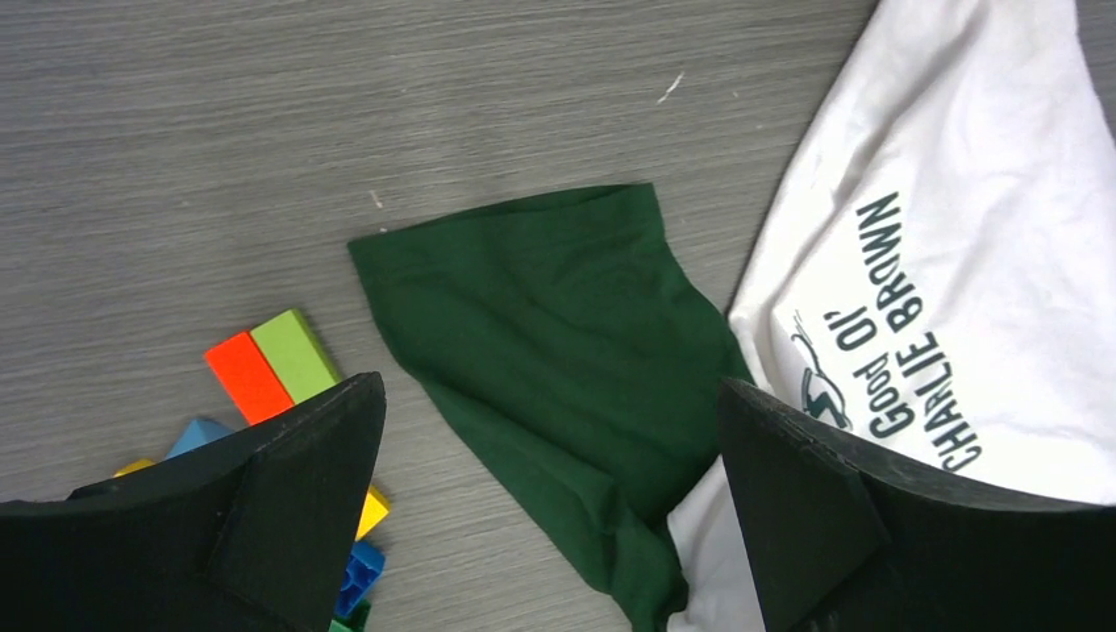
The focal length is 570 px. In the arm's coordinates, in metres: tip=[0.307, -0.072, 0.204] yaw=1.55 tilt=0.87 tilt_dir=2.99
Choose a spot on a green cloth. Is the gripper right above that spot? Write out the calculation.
Green cloth: pixel (553, 316)
Going straight down, the gripper lands at: (504, 347)
Error right in the image ≈ 0.029 m
Error up in the image ≈ 0.018 m
Image right, in the arm's axes = (cos(yaw), sin(yaw)) = (cos(1.55), sin(1.55)) = (0.021, 1.000)
Image up, in the arm's axes = (-sin(yaw), cos(yaw)) = (-1.000, 0.021)
Move = error right × image right + error up × image up = 0.029 × (0.021, 1.000) + 0.018 × (-1.000, 0.021) = (-0.017, 0.029) m
New position = tip + move = (0.307, -0.072) + (-0.017, 0.029) = (0.290, -0.043) m
Length of the move = √((-0.017)² + 0.029²) = 0.034 m
Lined up (within 0.02 m)? 0.034 ≥ 0.02, so no
